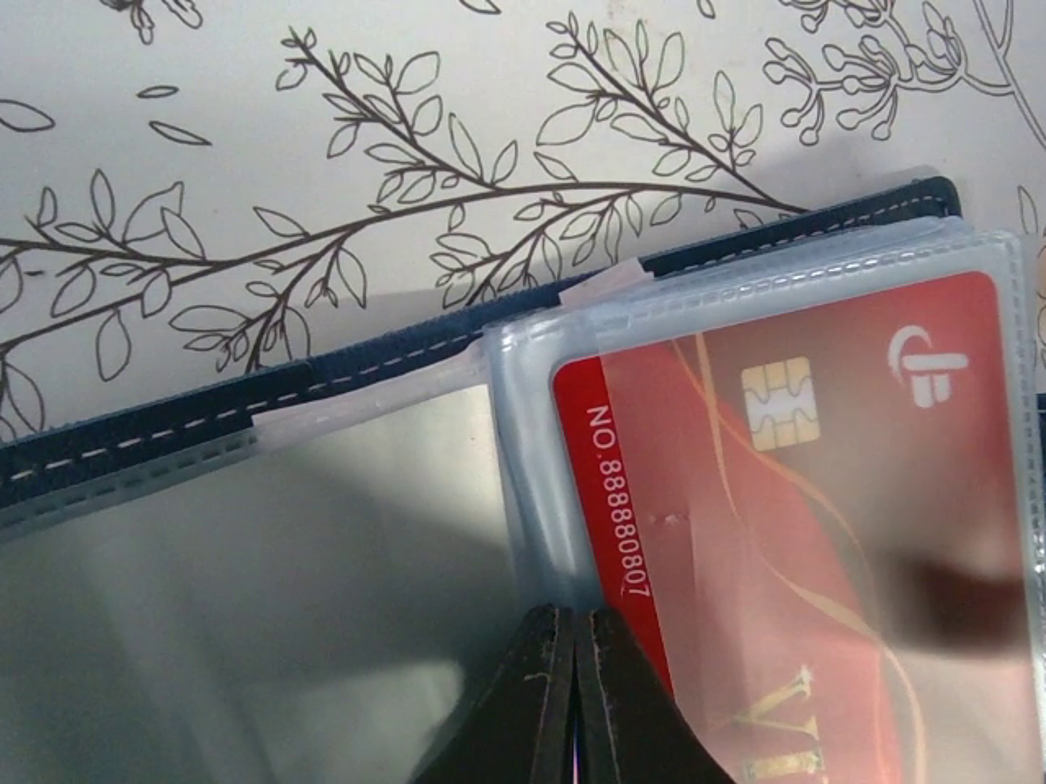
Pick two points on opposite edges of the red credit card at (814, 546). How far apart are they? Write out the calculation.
Real span ≈ 5.4 cm
Endpoints: (599, 571), (1018, 524)
Apparent span = √((1018 - 599)² + (571 - 524)²) = 422 px
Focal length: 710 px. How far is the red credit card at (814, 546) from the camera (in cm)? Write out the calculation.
Distance = focal length × real span / apparent span = 710 × 5.4 / 422 = 9.1 cm
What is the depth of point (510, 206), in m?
0.089
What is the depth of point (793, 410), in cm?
8.7
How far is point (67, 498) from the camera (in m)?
0.076
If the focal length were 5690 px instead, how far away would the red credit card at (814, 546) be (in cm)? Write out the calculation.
Distance = focal length × real span / apparent span = 5690 × 5.4 / 422 = 72.8 cm
